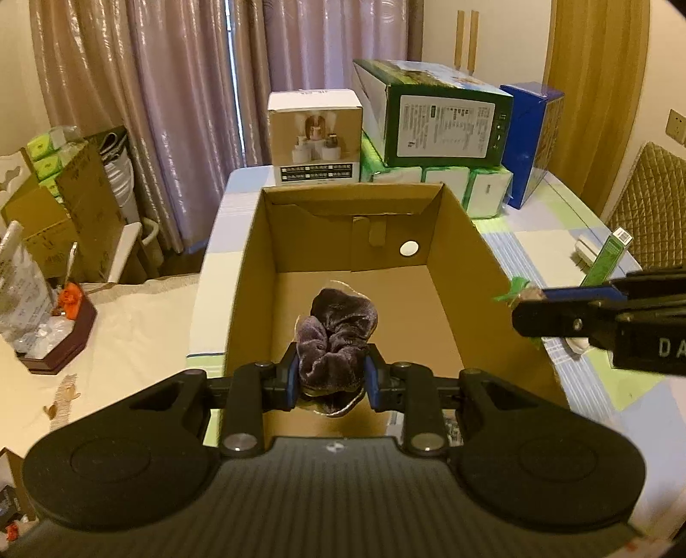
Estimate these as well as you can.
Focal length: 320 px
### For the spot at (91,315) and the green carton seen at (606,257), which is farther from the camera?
The spot at (91,315)

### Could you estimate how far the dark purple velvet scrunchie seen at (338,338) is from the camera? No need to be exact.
143mm

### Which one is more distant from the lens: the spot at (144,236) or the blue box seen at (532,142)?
The spot at (144,236)

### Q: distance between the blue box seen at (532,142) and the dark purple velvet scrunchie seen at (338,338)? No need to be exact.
535mm

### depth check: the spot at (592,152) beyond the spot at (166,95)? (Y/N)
N

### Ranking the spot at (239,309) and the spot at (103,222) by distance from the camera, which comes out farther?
The spot at (103,222)

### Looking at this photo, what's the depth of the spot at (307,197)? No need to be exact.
349mm

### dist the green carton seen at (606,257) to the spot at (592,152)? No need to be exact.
679mm

